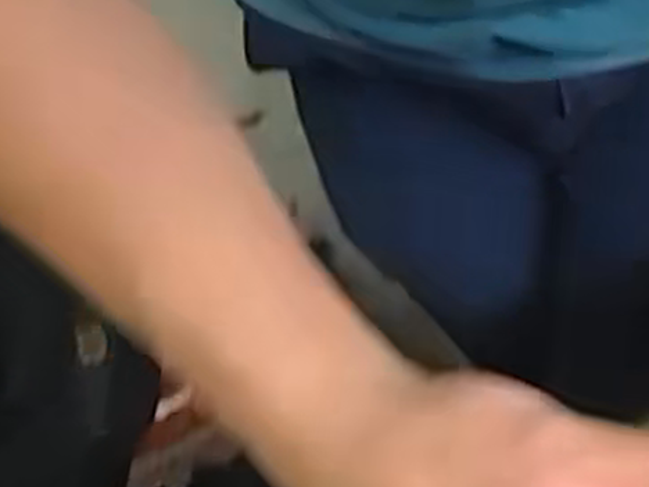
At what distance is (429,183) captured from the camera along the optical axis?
525 mm

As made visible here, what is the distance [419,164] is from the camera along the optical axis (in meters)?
0.526

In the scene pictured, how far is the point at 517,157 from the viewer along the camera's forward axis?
0.512 m

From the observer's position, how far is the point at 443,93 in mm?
522

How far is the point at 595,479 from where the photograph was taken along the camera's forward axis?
0.244 metres

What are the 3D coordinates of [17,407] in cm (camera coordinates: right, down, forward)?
(-13.3, 7.3, 53.2)

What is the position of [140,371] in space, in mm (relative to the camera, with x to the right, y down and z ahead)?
(-87, 63, 575)

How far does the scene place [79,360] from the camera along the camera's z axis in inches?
21.82

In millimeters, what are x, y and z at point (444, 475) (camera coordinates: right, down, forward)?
(31, 57, 266)

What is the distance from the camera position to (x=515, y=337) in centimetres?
50.3

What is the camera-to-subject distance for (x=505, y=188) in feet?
1.685

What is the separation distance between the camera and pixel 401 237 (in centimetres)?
52.7
